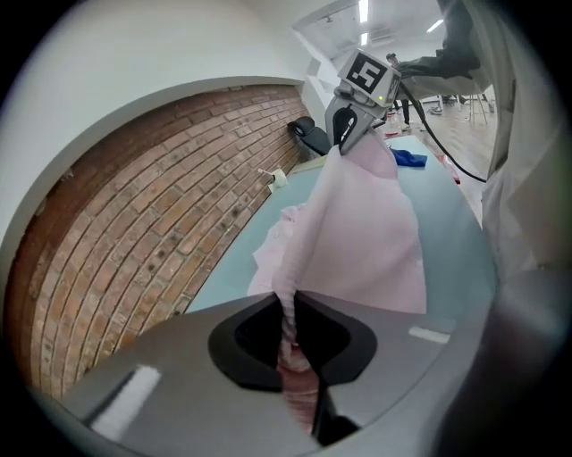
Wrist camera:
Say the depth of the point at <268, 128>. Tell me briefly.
From where the picture was taken, the point at <268, 128> is about 807 millimeters away.
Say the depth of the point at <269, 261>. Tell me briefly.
From where the picture was taken, the point at <269, 261> is about 364 millimeters away.
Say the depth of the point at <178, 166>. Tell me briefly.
From where the picture was taken, the point at <178, 166> is about 427 millimeters away.
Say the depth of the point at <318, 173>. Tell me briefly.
From where the picture was taken, the point at <318, 173> is about 661 millimeters away.
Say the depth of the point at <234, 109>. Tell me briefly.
From where the picture was taken, the point at <234, 109> is about 609 millimeters away.
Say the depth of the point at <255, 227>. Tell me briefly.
From where the picture was taken, the point at <255, 227> is about 594 millimeters away.
